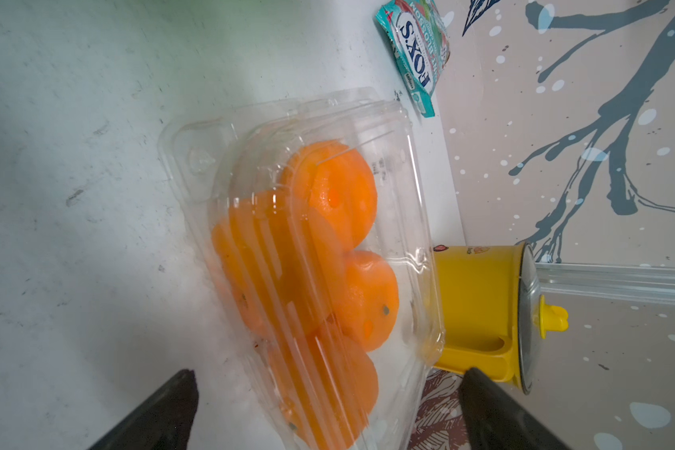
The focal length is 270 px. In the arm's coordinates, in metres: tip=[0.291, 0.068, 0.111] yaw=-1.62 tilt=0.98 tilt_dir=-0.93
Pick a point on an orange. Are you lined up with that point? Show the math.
Orange: at (367, 304)
Going straight down, the gripper lands at: (205, 329)
Error right in the picture ≈ 0.079 m
Error up in the picture ≈ 0.012 m
Picture right, in the arm's axes = (cos(yaw), sin(yaw)) = (cos(-1.62), sin(-1.62)) = (-0.049, -0.999)
Picture up, in the arm's axes = (-sin(yaw), cos(yaw)) = (0.999, -0.049)
Move = error right × picture right + error up × picture up = 0.079 × (-0.049, -0.999) + 0.012 × (0.999, -0.049) = (0.008, -0.080) m
New position = tip + move = (0.291, 0.068) + (0.008, -0.080) = (0.299, -0.012) m
Length of the move = √(0.008² + (-0.080)²) = 0.080 m
Lined up (within 0.02 m)? 0.080 ≥ 0.02, so no
